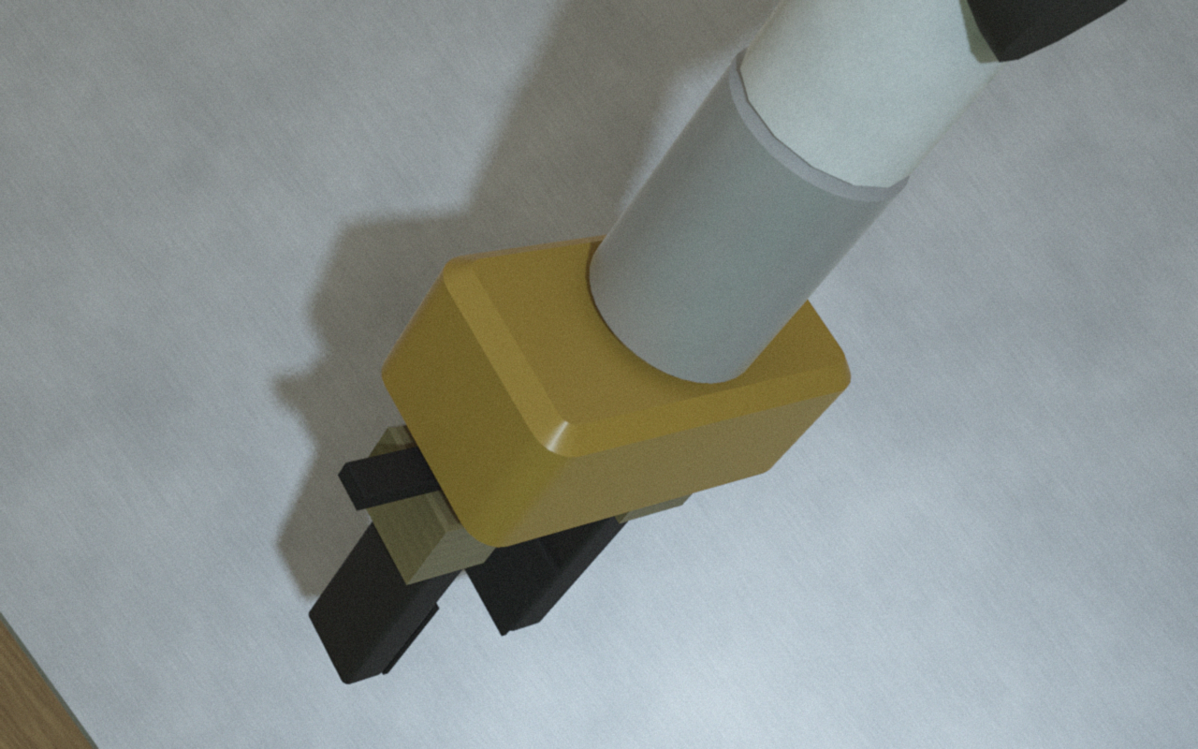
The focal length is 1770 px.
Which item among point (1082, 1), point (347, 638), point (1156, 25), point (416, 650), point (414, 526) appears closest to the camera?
point (1082, 1)

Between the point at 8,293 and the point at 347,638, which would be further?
the point at 8,293

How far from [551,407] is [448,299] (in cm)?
3.5

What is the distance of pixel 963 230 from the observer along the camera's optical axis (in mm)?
632

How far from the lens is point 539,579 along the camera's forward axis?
48.7 cm

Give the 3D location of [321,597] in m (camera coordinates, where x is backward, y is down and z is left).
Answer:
(-0.470, 0.059, 0.074)

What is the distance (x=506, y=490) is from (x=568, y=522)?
28 millimetres

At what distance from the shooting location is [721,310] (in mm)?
371

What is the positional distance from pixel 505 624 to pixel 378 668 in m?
0.04

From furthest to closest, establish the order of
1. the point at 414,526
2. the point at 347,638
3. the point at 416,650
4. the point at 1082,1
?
the point at 416,650 → the point at 347,638 → the point at 414,526 → the point at 1082,1

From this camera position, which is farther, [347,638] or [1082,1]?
[347,638]

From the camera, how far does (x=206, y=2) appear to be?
24.74 inches

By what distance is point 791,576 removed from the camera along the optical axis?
612 millimetres

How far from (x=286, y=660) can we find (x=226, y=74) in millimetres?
206

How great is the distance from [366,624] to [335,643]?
18 millimetres

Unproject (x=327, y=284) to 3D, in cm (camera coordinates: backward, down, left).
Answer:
(-61.7, -3.1, 9.5)

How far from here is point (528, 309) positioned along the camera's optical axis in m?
0.38

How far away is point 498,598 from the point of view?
0.50 metres

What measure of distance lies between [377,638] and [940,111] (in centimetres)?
20.5

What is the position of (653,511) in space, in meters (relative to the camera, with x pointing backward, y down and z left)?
(-0.469, 0.036, -0.014)

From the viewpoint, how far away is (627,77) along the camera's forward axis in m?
0.63

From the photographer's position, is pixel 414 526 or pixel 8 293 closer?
pixel 414 526

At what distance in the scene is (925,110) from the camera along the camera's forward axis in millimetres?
332
